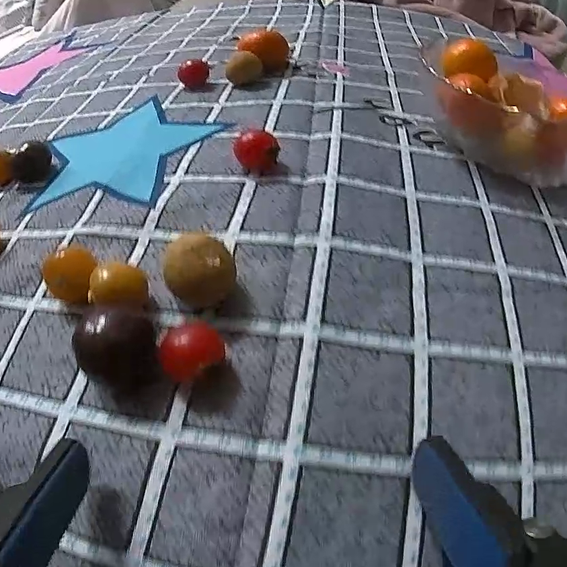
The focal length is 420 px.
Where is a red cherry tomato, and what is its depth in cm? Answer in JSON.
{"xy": [194, 346], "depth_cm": 12.4}
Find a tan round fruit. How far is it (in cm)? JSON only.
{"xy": [198, 265], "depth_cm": 13.5}
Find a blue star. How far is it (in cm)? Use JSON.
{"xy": [119, 159], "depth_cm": 21.6}
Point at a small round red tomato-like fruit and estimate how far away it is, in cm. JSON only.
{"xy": [194, 73], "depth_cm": 25.4}
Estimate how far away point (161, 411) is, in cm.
12.9
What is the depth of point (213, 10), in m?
0.411
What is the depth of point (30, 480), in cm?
8.4
